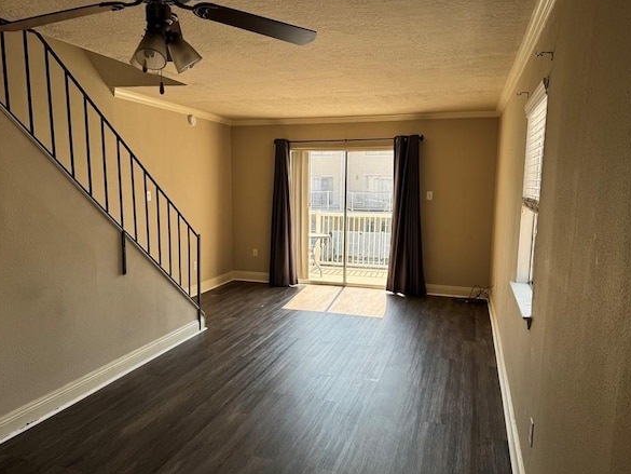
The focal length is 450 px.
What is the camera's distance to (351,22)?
7.86ft

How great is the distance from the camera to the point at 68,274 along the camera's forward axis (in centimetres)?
288

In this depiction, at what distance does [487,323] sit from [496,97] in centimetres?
234

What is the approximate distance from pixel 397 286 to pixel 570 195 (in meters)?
4.48

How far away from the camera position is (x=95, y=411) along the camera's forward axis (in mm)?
2791

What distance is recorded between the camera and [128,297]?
3.41m

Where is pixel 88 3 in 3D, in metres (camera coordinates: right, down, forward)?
(-1.15, -1.18, 2.28)

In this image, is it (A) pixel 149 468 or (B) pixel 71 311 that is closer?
(A) pixel 149 468

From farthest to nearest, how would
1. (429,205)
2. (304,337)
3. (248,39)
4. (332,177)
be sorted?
(332,177) > (429,205) > (304,337) > (248,39)

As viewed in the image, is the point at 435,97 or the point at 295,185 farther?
the point at 295,185

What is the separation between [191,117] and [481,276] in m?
4.18

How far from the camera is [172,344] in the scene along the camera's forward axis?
3.88 m

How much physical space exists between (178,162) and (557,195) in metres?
4.53

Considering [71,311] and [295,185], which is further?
[295,185]

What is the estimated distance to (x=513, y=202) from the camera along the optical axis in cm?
335

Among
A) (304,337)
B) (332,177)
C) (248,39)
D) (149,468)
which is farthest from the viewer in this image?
(332,177)

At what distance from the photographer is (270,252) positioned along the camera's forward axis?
6.50 meters

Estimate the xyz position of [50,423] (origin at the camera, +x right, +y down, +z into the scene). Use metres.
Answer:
(-1.58, 1.11, 2.64)

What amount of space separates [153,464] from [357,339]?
228 centimetres

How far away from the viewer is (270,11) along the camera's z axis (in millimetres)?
2294

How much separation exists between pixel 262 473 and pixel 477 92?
12.3 feet

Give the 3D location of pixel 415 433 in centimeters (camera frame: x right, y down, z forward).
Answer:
(58, 114, 258)

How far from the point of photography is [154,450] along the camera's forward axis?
2.40 meters
